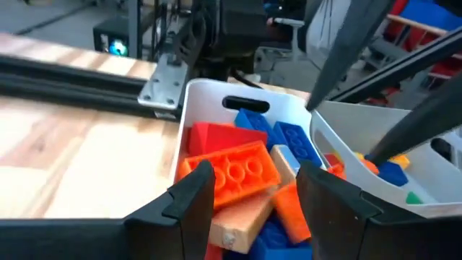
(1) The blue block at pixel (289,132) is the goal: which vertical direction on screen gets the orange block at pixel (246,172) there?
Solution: Up.
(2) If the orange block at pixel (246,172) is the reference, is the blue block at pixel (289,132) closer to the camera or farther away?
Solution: Farther.
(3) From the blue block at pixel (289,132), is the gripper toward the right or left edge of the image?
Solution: Left.
